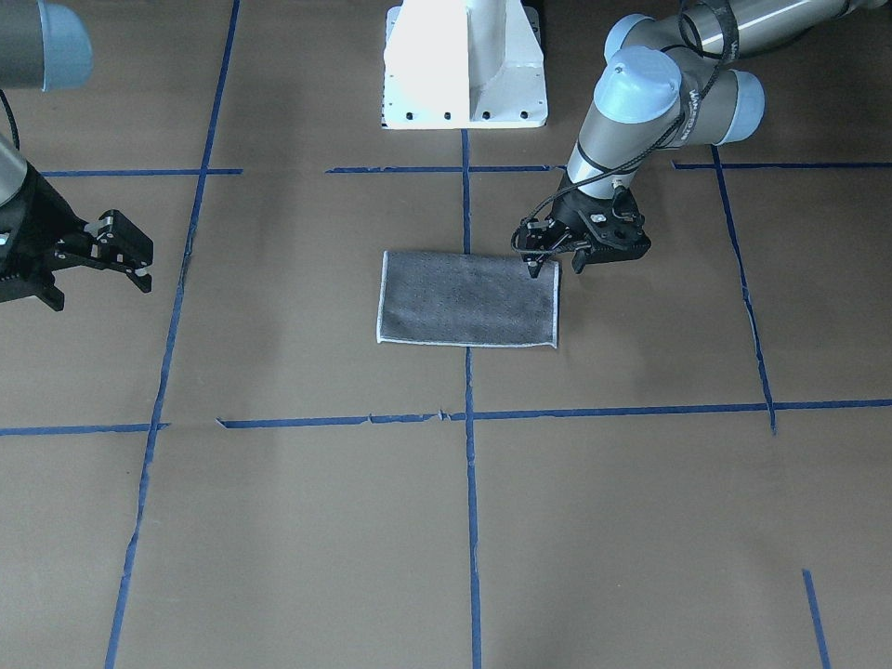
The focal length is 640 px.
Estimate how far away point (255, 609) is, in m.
0.73
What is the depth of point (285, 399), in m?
0.83
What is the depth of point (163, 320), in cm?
86.8
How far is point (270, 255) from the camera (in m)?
0.92
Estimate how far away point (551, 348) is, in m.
0.88
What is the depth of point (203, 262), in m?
0.91
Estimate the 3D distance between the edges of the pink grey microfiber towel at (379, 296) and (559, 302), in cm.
24.9
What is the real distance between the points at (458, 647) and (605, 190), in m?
0.54
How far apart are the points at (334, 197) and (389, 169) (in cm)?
9.6
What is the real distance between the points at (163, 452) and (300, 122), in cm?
54.2
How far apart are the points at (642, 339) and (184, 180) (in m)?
0.72
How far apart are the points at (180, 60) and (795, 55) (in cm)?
105.2
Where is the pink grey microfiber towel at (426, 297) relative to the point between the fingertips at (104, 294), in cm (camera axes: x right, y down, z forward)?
30.8, -1.1, 22.1
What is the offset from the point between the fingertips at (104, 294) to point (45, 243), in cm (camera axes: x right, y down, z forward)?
2.0, -3.6, -11.3
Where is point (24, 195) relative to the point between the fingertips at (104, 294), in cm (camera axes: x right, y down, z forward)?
2.6, -7.1, -14.4
